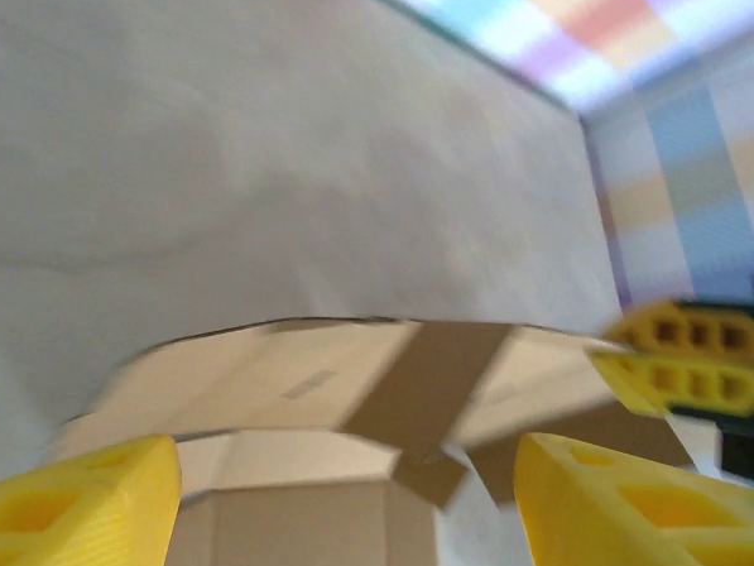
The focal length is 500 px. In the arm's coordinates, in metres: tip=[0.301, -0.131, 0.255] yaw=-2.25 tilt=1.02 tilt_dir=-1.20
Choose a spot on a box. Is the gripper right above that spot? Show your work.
Box: at (317, 442)
Where the gripper would land: (71, 466)
Error right in the picture: about 0.160 m
Error up in the picture: about 0.016 m
Picture right, in the arm's axes = (cos(yaw), sin(yaw)) = (cos(-2.25), sin(-2.25)) = (-0.628, -0.778)
Picture up, in the arm's axes = (-sin(yaw), cos(yaw)) = (0.778, -0.628)
Move = error right * picture right + error up * picture up = 0.160 * (-0.628, -0.778) + 0.016 * (0.778, -0.628) = (-0.088, -0.135) m
New position = tip + move = (0.301, -0.131) + (-0.088, -0.135) = (0.213, -0.266) m
Distance to move = sqrt((-0.088)^2 + (-0.135)^2) = 0.161 m
Lined up (within 0.02 m)? 0.161 >= 0.02, so no
